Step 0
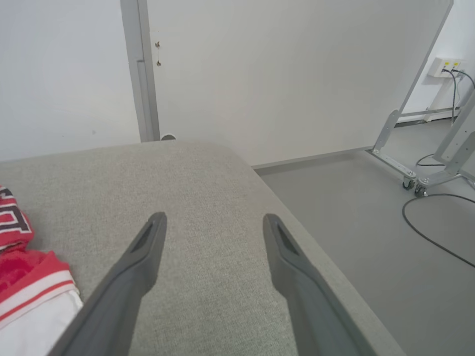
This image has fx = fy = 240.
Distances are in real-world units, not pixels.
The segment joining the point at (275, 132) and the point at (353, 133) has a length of 36.1cm.
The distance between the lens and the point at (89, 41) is 40.8cm.
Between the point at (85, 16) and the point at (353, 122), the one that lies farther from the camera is the point at (353, 122).
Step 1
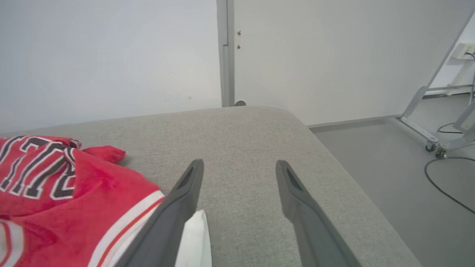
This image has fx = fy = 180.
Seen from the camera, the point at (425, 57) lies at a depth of 69.9cm.
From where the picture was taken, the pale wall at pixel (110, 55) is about 43.8cm away.
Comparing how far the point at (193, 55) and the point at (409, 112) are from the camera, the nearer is the point at (193, 55).
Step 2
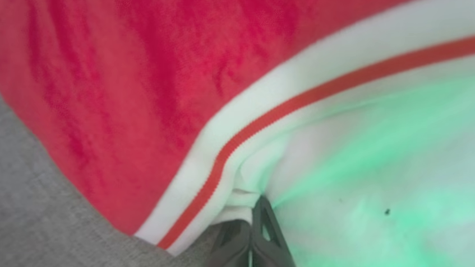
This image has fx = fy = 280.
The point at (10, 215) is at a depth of 8.6cm.
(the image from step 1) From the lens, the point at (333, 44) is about 59.2cm away.
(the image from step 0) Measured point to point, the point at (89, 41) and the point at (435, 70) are 149.3cm apart.
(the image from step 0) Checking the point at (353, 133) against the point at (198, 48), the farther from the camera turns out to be the point at (353, 133).
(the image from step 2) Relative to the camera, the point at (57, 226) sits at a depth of 8.8cm.
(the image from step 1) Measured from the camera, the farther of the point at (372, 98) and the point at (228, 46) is the point at (372, 98).
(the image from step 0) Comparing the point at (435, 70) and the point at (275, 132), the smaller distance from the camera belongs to the point at (275, 132).
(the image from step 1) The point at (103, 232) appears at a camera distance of 17.0cm.
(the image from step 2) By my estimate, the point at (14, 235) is 8.6cm from the camera.
